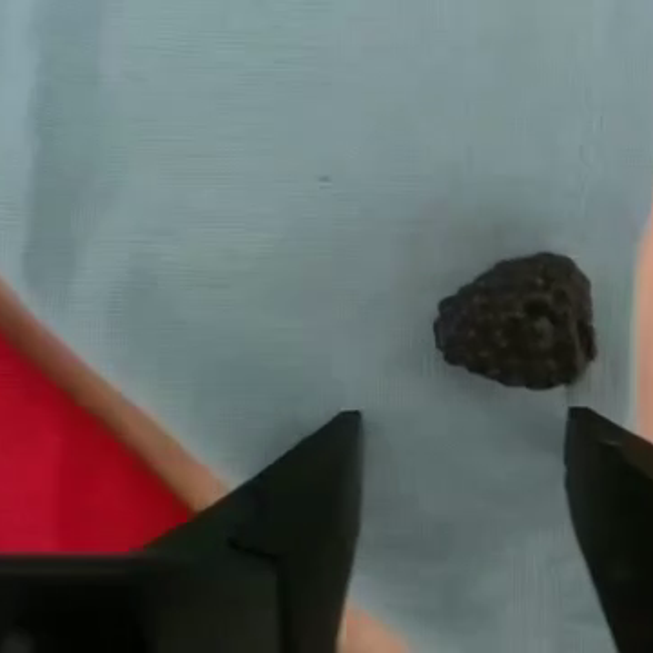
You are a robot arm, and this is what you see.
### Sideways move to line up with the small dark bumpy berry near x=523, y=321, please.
Estimate: 10 millimeters to the right.

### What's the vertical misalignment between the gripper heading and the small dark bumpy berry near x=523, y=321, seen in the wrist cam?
Around 26 millimeters up, I think.

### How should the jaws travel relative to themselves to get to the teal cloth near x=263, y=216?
Shift 33 millimeters to the left, 39 millimeters up and 7 millimeters forward.

